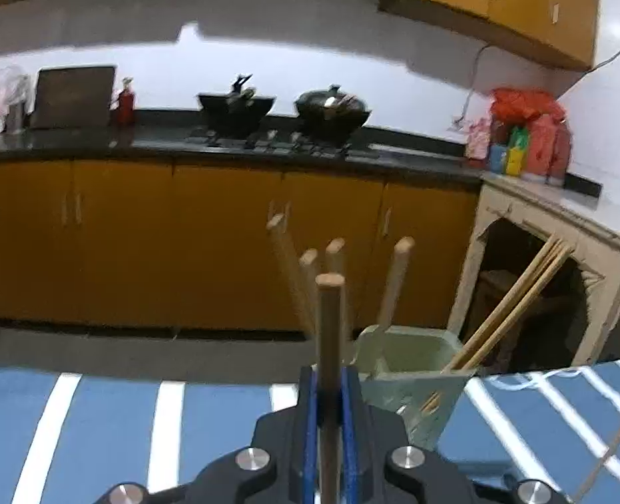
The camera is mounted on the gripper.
Q: Depth estimate for the pale green perforated utensil holder located at (x=410, y=378), please. (Unit: m)
A: 0.30 m
Q: Which of the spot at pixel (x=517, y=427) and the spot at pixel (x=483, y=365) is at the front, depth-wise?
A: the spot at pixel (x=517, y=427)
Q: distance the pale green perforated utensil holder located at (x=410, y=378) and the spot at pixel (x=579, y=202)
(Unit: m)
A: 1.37 m
Q: Give the range difference of the spot at pixel (x=437, y=212) relative to the spot at pixel (x=579, y=202). (Unit: m)
A: 0.31 m
Q: From where this photo was taken, how far away is the spot at pixel (x=337, y=122)? (Unit: m)
A: 1.61 m
